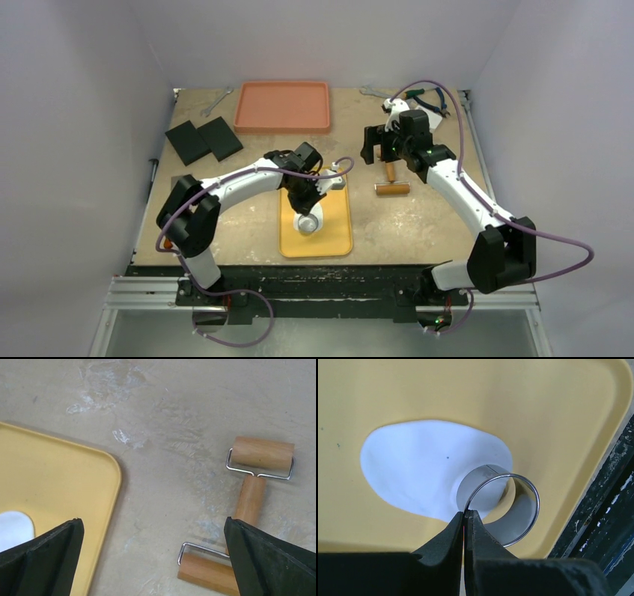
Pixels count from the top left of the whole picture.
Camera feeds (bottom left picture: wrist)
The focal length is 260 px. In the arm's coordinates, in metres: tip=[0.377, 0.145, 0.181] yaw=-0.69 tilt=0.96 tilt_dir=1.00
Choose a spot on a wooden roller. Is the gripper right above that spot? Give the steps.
Wooden roller: at (251, 495)
Going straight down, the gripper lands at: (178, 511)
Gap right in the picture ≈ 0.080 m
Gap up in the picture ≈ 0.017 m
Picture right, in the arm's axes = (cos(yaw), sin(yaw)) = (cos(-0.69), sin(-0.69)) = (0.771, -0.637)
Picture up, in the arm's axes = (-sin(yaw), cos(yaw)) = (0.637, 0.771)
Move = gap right × picture right + gap up × picture up = 0.080 × (0.771, -0.637) + 0.017 × (0.637, 0.771) = (0.073, -0.038) m
Goal = tip + move = (0.377, 0.145) + (0.073, -0.038) = (0.450, 0.107) m
Distance to move = √(0.073² + (-0.038)²) = 0.082 m
Lined up (within 0.02 m)? 0.082 ≥ 0.02, so no
